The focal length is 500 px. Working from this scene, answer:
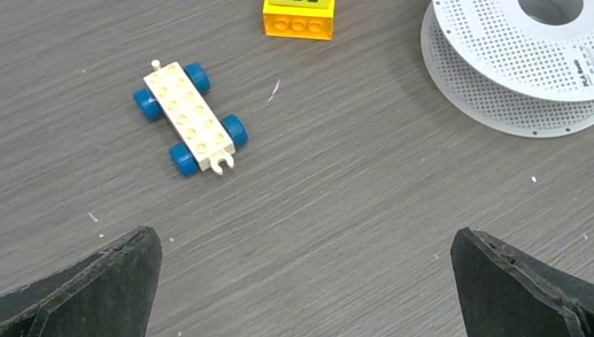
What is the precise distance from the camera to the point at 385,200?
409mm

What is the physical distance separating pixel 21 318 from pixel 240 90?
38.5 centimetres

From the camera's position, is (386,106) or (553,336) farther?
(386,106)

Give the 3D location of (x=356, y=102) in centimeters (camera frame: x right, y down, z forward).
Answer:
(5.5, -5.9, 44.9)

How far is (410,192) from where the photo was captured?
1.351 ft

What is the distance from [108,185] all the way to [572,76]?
0.39 metres

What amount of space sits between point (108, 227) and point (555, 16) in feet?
1.42

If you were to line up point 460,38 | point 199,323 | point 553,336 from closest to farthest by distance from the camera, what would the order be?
point 553,336, point 199,323, point 460,38

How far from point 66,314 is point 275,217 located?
1.028 ft

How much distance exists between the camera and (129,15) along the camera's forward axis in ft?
1.62

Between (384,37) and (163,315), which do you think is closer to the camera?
(163,315)

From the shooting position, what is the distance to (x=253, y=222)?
1.320 feet

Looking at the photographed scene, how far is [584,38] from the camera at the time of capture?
39.6cm

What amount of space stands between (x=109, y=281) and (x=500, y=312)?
0.289 feet

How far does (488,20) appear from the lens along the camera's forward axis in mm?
404

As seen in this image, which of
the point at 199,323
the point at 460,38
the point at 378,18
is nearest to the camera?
the point at 199,323

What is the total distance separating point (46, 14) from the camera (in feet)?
1.62

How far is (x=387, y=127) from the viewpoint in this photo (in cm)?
43.8

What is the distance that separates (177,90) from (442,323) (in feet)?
0.93

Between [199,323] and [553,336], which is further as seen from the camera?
[199,323]

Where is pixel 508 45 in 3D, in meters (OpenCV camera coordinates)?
(0.172, -0.100, 0.394)

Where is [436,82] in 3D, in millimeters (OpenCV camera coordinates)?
(130, -80, 458)

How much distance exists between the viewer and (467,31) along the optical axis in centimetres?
40.0
